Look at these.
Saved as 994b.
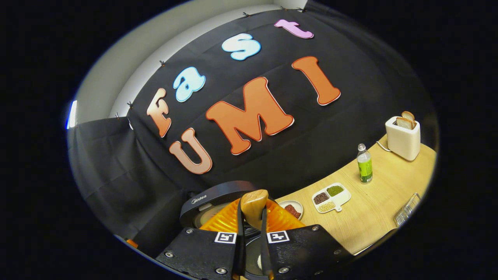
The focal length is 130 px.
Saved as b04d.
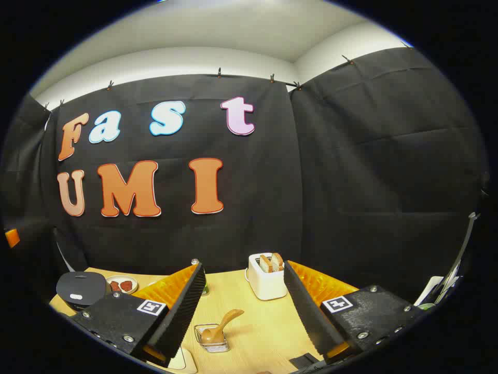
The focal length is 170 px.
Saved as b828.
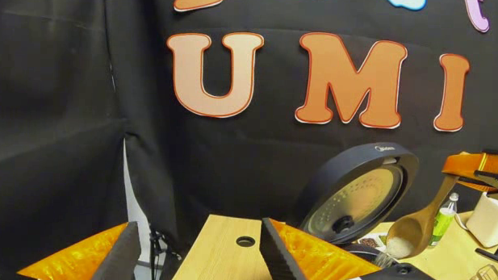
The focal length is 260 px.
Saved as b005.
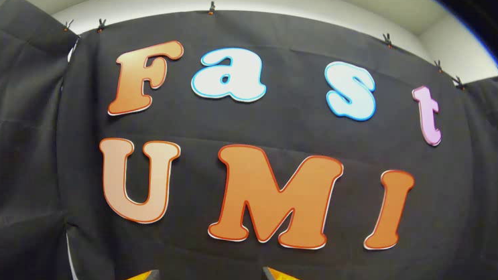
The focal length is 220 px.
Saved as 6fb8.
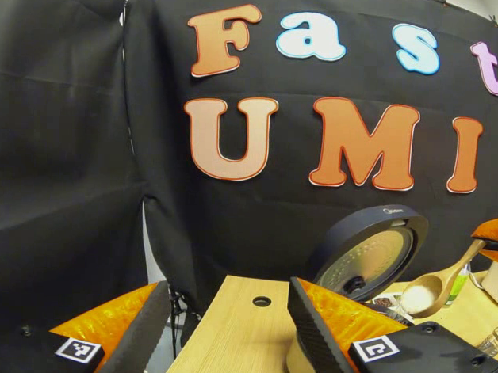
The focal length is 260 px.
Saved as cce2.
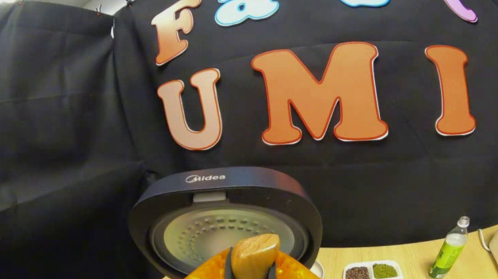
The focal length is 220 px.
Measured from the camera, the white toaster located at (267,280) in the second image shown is 48.6 centimeters away.
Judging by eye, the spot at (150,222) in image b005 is 59.6 centimeters from the camera.
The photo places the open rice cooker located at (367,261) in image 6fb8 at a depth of 39.5 centimeters.
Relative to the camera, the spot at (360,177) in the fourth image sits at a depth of 60.3 centimeters.
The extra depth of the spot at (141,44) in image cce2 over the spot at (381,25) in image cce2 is 38.9 centimeters.
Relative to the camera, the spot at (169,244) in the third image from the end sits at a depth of 58.1 centimeters.
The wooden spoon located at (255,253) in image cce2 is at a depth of 10.4 centimeters.
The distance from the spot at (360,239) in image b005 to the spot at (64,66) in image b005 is 142.7 centimeters.
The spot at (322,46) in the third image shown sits 74.2 centimeters from the camera.
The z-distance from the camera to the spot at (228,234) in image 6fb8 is 96.3 centimeters.
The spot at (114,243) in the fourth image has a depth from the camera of 63.0 centimeters.
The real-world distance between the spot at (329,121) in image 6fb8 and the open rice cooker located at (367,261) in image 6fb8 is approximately 52.9 centimeters.
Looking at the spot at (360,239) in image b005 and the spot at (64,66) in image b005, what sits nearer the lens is the spot at (360,239) in image b005.
